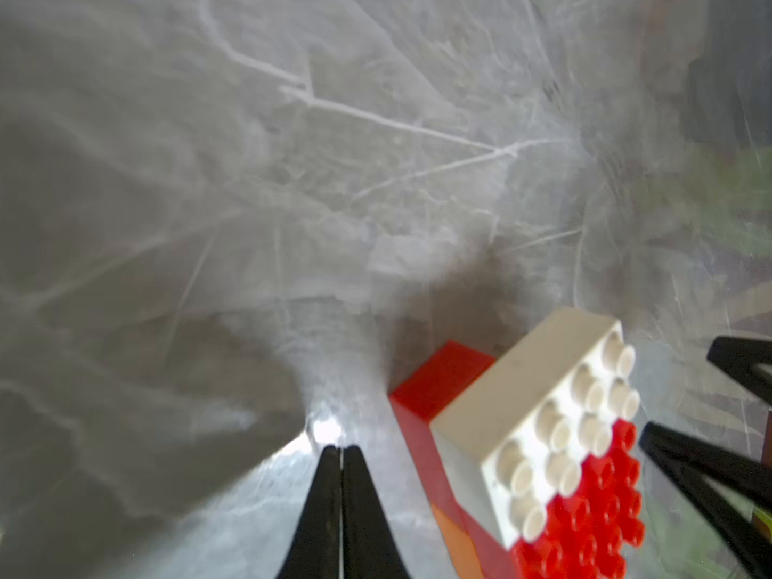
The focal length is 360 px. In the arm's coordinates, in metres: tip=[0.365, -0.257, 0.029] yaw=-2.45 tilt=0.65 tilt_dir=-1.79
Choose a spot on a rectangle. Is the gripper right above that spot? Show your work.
Rectangle: pixel (550, 448)
Going straight down, the gripper lands at: (314, 442)
Error right in the picture ≈ 0.050 m
Error up in the picture ≈ 0.004 m
Picture right, in the arm's axes = (cos(yaw), sin(yaw)) = (cos(-2.45), sin(-2.45)) = (-0.770, -0.638)
Picture up, in the arm's axes = (-sin(yaw), cos(yaw)) = (0.638, -0.770)
Move = error right × picture right + error up × picture up = 0.050 × (-0.770, -0.638) + 0.004 × (0.638, -0.770) = (-0.036, -0.035) m
New position = tip + move = (0.365, -0.257) + (-0.036, -0.035) = (0.329, -0.292) m
Distance to move = √((-0.036)² + (-0.035)²) = 0.050 m
Lined up (within 0.02 m)? 0.050 ≥ 0.02, so no
